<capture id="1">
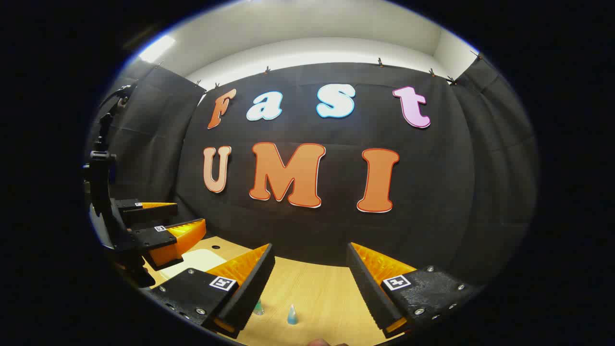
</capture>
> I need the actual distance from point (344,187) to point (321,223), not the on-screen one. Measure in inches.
8.1
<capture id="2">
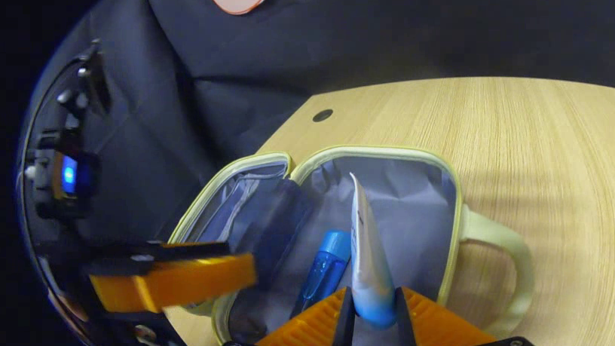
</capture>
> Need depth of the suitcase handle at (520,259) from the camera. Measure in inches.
5.7
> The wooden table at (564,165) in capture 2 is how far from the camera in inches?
6.6
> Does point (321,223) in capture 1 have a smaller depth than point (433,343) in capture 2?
no
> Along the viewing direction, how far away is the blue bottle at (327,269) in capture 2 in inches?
9.1
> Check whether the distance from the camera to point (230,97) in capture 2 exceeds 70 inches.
no
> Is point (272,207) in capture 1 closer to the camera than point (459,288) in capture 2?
no
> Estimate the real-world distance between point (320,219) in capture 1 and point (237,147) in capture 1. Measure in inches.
23.0
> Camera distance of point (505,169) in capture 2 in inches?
8.7
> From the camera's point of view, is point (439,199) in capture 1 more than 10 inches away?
yes
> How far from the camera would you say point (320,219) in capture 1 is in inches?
25.0
